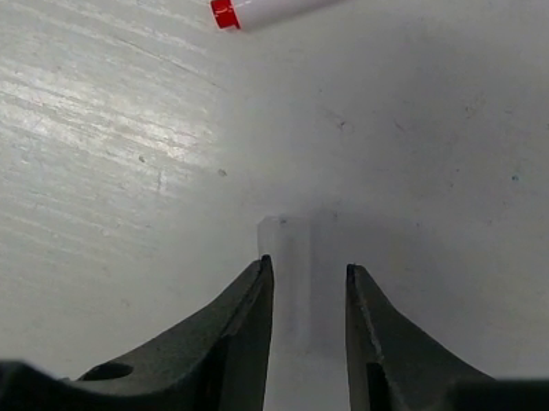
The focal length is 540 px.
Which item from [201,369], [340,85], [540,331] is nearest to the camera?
[201,369]

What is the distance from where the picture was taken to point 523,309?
16.5 cm

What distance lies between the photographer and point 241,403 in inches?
3.86

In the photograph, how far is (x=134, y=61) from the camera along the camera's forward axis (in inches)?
5.62

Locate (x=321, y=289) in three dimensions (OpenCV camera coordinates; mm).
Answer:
(15, 26, 164)

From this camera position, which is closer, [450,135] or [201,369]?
[201,369]

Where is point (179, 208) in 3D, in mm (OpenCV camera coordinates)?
(-26, 1, 156)

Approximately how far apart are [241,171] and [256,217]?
0.01 m

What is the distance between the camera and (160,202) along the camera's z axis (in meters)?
0.16

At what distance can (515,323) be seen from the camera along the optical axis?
0.548ft

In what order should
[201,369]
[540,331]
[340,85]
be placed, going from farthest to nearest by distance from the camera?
1. [540,331]
2. [340,85]
3. [201,369]

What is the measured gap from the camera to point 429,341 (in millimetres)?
91

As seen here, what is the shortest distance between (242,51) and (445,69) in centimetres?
5.4

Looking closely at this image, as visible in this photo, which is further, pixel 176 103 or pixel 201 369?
pixel 176 103

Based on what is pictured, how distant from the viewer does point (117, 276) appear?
0.16 m

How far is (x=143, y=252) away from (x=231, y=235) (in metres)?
0.03

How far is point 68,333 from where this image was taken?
171 millimetres

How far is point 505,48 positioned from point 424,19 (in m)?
0.02

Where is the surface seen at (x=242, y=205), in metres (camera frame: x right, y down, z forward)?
(-0.009, 0.000, 0.155)

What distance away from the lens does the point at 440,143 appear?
0.484 ft

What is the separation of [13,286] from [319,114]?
103mm

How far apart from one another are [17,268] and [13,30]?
2.63 inches

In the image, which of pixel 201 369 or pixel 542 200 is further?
pixel 542 200
